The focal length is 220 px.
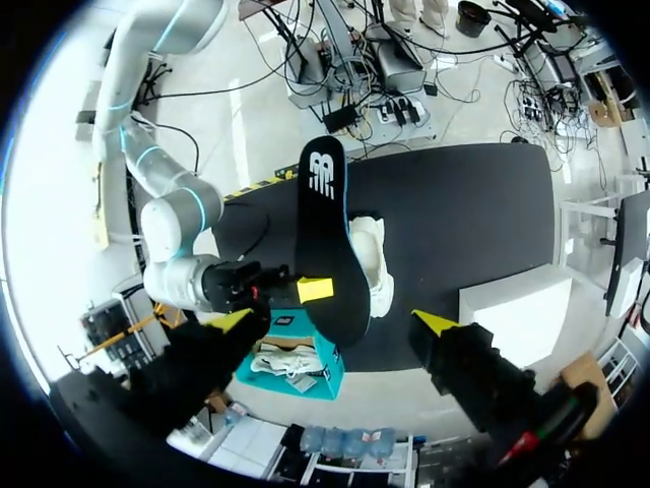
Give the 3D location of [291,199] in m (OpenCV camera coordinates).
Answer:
(-0.110, -0.117, 0.616)

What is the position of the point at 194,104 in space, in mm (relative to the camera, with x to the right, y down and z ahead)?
(-1363, -1366, 1514)

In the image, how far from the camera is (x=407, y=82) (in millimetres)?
873

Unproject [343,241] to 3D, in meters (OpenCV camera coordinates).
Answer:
(0.016, 0.002, 0.233)

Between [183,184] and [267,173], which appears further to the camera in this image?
[267,173]

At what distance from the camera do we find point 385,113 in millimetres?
1031

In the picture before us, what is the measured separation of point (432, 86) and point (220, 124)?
5.459 feet

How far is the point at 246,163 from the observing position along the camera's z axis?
148.0 centimetres

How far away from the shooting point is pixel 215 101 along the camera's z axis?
144.7cm

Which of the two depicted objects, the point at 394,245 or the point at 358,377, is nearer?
the point at 394,245

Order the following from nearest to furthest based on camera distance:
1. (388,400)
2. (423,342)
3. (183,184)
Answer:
(423,342) < (183,184) < (388,400)

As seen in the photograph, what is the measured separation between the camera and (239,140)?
57.52 inches

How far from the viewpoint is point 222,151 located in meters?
1.520

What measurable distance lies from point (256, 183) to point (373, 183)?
1.177 metres

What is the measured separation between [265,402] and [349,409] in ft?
3.719

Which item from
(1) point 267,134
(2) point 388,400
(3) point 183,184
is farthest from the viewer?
(2) point 388,400

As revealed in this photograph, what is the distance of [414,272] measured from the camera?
563 mm

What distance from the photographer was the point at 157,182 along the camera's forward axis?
29.1cm

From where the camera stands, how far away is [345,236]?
23.1 cm

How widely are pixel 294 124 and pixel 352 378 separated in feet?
6.923

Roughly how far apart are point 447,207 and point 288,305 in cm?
57.6

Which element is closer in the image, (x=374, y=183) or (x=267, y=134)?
(x=374, y=183)

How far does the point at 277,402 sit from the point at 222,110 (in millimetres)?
3168
